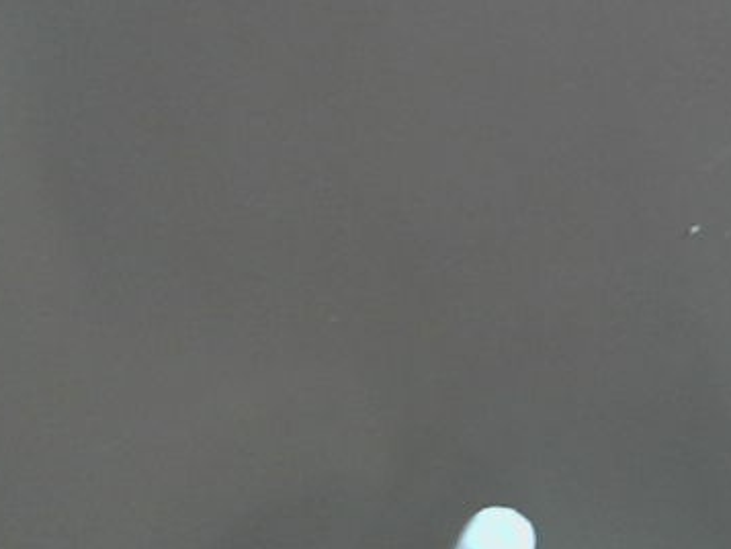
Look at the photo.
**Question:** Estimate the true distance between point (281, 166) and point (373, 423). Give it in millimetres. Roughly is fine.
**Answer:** Roughly 84 mm.

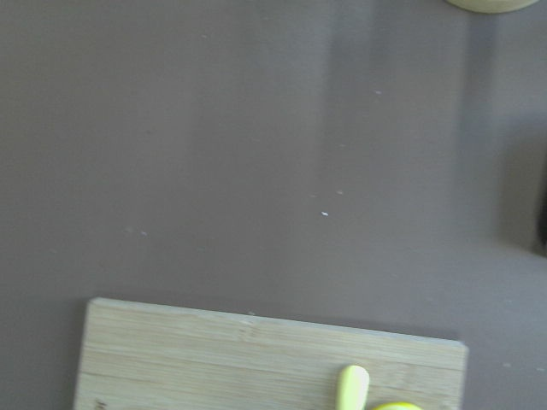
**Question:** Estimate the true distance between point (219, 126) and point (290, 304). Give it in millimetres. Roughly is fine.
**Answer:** Roughly 175 mm.

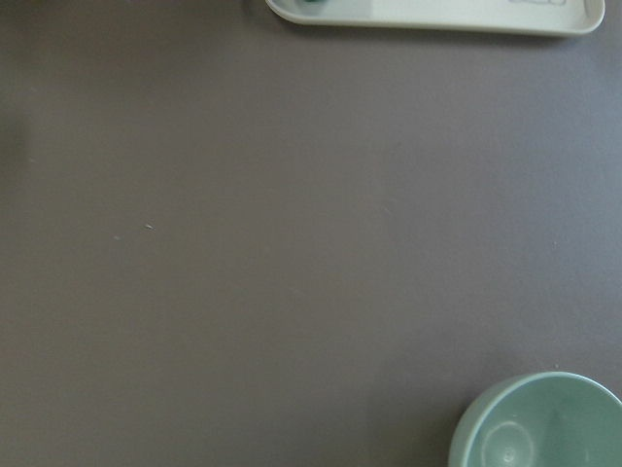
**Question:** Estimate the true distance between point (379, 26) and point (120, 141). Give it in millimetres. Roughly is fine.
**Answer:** Roughly 223 mm.

